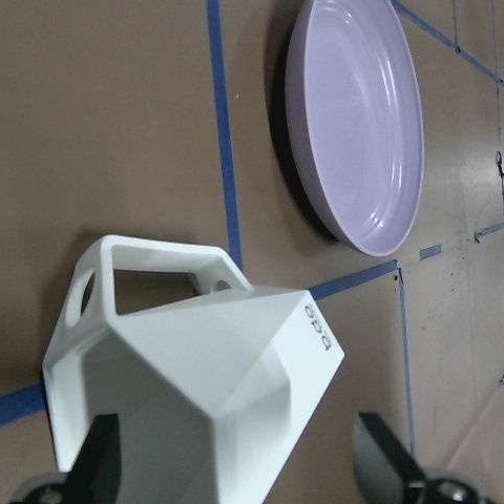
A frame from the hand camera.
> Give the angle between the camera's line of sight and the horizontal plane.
36 deg
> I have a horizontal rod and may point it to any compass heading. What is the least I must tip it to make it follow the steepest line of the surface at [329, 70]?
2 deg
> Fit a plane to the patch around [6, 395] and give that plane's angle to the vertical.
90 deg
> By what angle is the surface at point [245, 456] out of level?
5 deg
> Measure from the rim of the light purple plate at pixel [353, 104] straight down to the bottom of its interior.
2.2 centimeters
